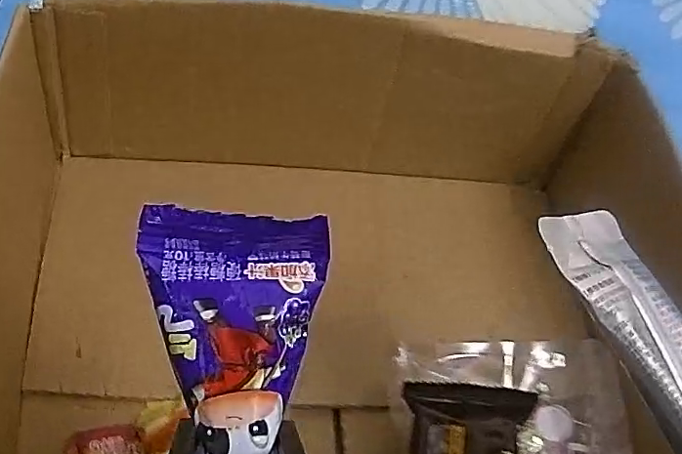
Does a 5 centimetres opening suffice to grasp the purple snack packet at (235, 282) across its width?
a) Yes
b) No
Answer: a
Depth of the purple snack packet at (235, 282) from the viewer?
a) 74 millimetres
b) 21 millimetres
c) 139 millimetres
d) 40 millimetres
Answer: c
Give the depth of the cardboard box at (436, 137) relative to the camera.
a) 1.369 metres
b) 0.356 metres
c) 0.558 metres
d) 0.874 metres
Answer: b
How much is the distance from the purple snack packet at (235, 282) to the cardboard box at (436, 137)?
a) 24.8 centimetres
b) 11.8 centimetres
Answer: a
